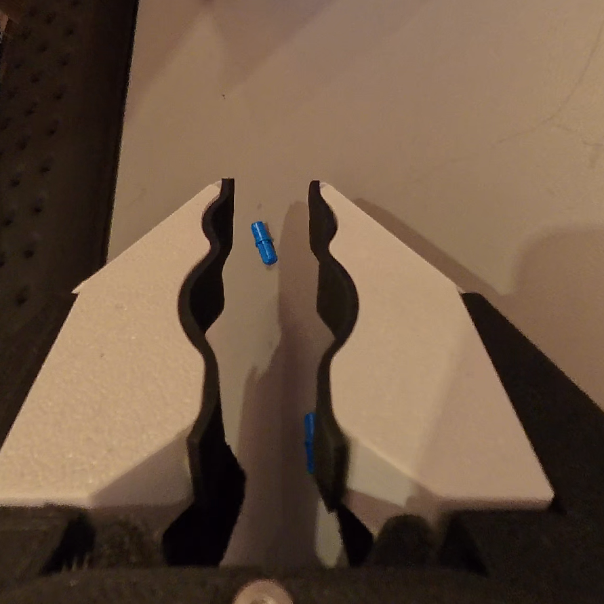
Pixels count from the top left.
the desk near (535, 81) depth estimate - 15.4cm
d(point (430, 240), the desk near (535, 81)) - 5.5cm
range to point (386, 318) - 9.1cm
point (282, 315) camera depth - 18.2cm
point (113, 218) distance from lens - 24.4cm
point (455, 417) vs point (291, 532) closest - point (455, 417)
